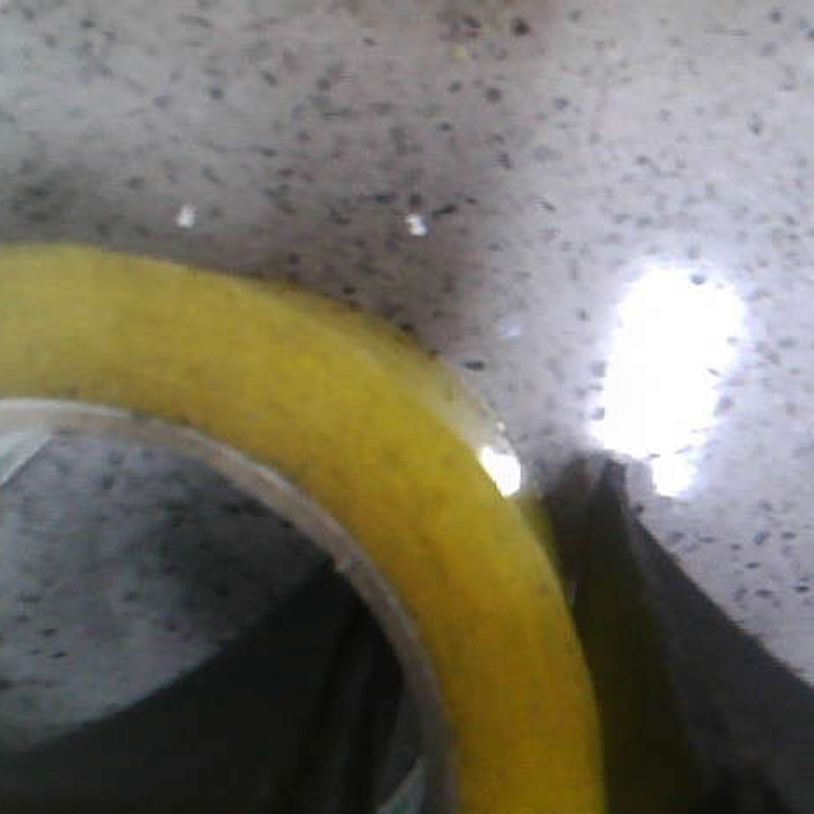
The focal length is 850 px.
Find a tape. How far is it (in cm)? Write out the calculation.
Location: (315, 406)
Edges: (11, 248), (597, 729)
Size in the image = sqrt((597 - 11)^2 + (729 - 248)^2) = 758 px
True size: about 7.6 cm
Depth = focal length * true size / size in the image = 850 * 7.6 / 758 = 8.5 cm
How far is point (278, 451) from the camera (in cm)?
8.4
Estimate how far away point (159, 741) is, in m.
0.066
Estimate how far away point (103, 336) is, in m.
0.083
